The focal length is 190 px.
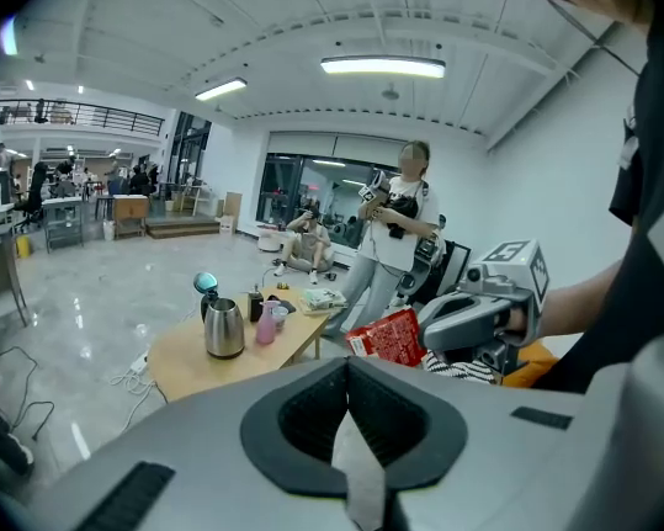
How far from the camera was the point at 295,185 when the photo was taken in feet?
13.398

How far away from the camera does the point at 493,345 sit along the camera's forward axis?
0.486ft

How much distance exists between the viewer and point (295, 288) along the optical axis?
4.337 feet

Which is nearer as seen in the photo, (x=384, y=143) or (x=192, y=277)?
(x=192, y=277)

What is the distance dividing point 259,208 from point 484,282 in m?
5.067

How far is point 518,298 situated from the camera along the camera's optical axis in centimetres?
13.2

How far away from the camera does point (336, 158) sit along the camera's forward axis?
11.624 feet

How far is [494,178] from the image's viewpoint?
205.8 cm

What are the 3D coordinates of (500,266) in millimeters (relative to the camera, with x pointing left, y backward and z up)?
(-188, -161, 0)

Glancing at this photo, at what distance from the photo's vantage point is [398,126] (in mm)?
2735

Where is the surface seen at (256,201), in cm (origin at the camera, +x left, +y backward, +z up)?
(189.8, -443.1, 161.1)

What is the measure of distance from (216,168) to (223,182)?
596mm

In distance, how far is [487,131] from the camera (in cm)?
198.8

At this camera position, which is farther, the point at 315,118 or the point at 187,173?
the point at 187,173

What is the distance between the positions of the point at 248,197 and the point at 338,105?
9.574 ft

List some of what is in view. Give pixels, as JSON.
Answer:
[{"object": "red tea bag", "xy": [384, 335]}]

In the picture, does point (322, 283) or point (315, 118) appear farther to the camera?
point (315, 118)

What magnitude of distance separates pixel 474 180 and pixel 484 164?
341mm
